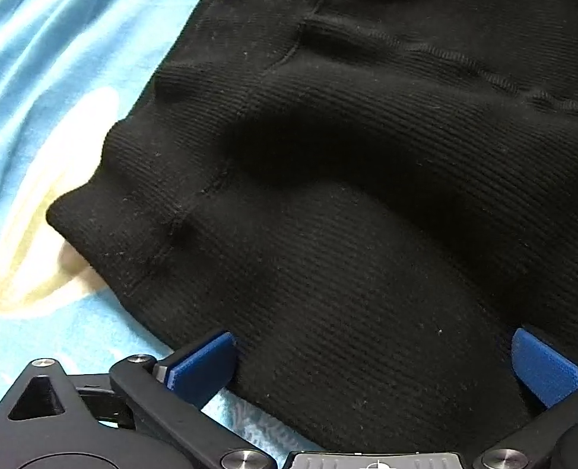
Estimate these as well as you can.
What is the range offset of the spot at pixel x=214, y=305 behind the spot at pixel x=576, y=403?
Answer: approx. 90 mm
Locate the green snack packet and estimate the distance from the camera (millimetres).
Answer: The camera can't see the green snack packet from here.
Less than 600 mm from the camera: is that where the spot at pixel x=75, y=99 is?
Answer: yes
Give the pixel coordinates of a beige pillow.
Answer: I don't see any beige pillow in this image.
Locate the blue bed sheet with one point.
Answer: x=60, y=19
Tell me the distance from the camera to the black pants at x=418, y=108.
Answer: approx. 160 mm
